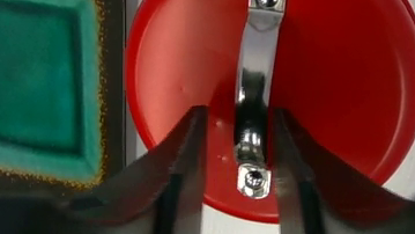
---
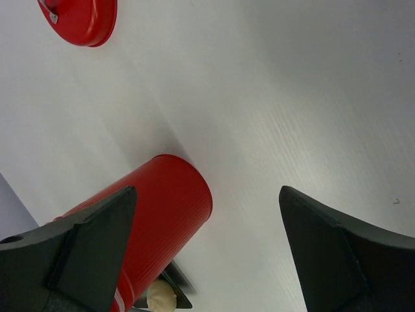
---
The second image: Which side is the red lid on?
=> left
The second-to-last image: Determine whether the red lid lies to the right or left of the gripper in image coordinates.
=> right
